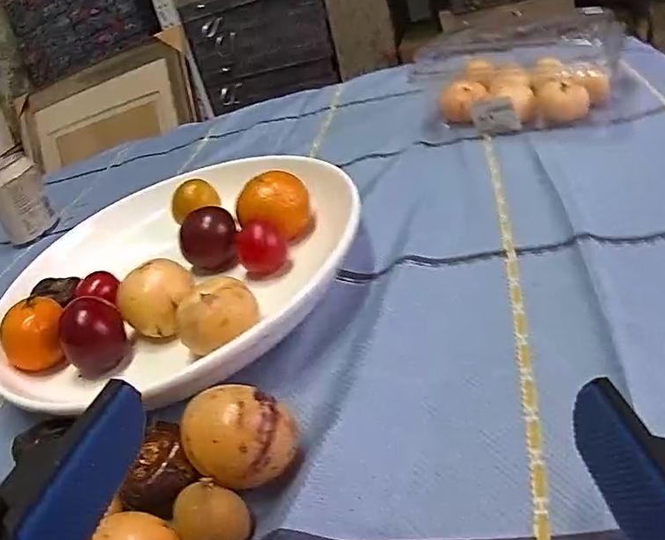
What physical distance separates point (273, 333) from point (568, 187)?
0.206m

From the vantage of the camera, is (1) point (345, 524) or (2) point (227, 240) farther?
(2) point (227, 240)

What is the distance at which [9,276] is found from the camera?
1.546 feet

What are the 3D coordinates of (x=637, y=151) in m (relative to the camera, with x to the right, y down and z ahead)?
(0.212, -0.080, 0.324)

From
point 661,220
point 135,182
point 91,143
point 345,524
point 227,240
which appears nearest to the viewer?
point 345,524

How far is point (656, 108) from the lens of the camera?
1.199ft

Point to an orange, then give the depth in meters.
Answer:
[275, 206], 0.327 meters

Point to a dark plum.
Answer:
(206, 236)

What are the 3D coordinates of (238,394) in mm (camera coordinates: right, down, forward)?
(-35, 46, 192)

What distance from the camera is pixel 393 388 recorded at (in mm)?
227

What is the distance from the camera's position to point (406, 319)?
262mm

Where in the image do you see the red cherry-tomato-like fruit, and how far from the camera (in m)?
(262,247), 0.306 m

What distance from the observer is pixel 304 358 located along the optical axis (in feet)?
0.857

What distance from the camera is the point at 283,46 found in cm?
136.9

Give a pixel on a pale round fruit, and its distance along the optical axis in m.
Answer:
[240,436], 0.183 m

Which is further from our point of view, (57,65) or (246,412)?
(57,65)

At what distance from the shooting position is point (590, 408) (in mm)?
102

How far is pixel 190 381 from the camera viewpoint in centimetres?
22.7

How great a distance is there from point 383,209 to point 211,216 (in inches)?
4.51

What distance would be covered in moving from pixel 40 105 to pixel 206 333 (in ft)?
5.205

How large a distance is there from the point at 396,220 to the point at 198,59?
128.2cm
